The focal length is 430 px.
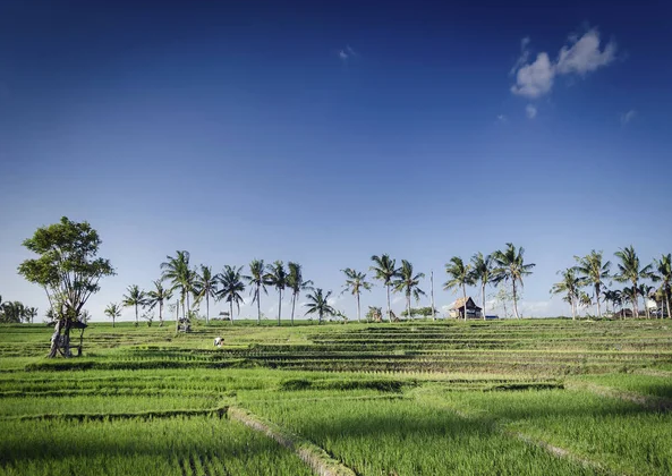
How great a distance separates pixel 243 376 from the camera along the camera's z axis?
14.9m

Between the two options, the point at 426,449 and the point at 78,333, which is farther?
the point at 78,333

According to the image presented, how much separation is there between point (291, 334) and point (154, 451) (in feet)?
88.5

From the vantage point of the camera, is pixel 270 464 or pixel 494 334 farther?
pixel 494 334

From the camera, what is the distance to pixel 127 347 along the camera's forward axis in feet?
85.7

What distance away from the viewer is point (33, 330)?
4104cm

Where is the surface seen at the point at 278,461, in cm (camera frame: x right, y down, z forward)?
(-80, 310, 590)

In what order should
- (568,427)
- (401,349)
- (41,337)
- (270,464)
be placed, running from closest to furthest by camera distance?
(270,464) → (568,427) → (401,349) → (41,337)

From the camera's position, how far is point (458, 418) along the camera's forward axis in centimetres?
848

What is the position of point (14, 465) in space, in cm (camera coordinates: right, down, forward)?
(-455, 322, 604)

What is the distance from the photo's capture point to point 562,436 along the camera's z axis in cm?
673

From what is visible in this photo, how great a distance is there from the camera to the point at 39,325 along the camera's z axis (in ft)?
157

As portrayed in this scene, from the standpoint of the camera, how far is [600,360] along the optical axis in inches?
754

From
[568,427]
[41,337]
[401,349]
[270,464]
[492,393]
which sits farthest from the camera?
[41,337]

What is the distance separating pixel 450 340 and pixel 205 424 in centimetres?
2225

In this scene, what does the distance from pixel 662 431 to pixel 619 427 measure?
23.9 inches

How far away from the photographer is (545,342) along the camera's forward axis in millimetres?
26125

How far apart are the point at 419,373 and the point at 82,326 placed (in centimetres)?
1687

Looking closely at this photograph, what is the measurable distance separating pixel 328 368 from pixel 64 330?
13.2 meters

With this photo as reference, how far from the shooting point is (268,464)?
5.84 meters

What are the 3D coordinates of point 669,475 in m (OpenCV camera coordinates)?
(3.92, 2.80, 5.01)

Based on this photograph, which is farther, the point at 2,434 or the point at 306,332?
the point at 306,332

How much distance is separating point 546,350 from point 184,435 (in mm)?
21647
